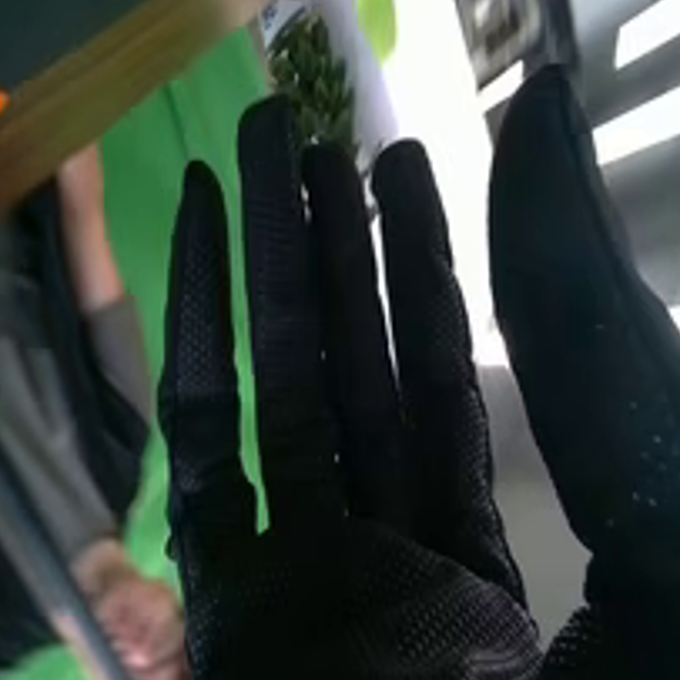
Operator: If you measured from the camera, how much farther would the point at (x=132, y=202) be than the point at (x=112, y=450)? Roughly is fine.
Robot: 415 mm
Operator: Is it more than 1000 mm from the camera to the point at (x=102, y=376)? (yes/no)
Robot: No
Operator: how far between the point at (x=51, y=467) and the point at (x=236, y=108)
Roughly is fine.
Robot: 919 mm
